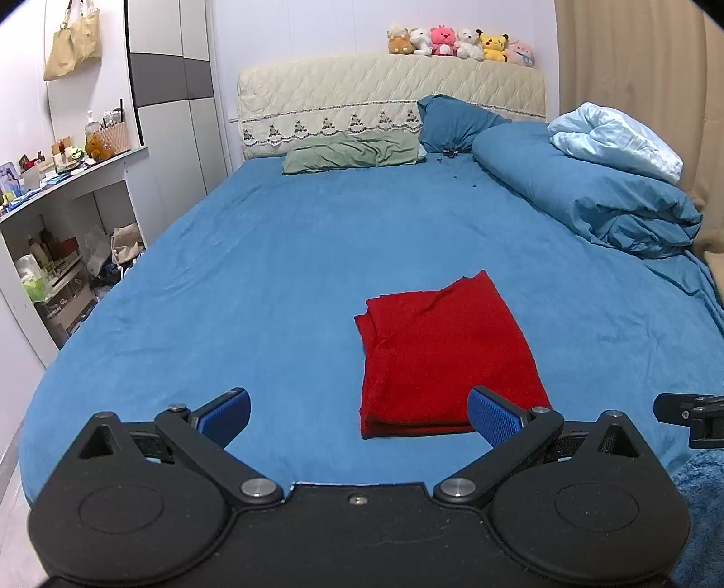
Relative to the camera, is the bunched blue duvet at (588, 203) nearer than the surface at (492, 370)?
Nope
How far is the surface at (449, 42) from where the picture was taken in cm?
136 centimeters
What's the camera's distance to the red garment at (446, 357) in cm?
43 centimeters
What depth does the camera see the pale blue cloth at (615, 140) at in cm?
61 centimeters
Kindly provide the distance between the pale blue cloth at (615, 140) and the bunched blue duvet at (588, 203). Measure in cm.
24 centimeters
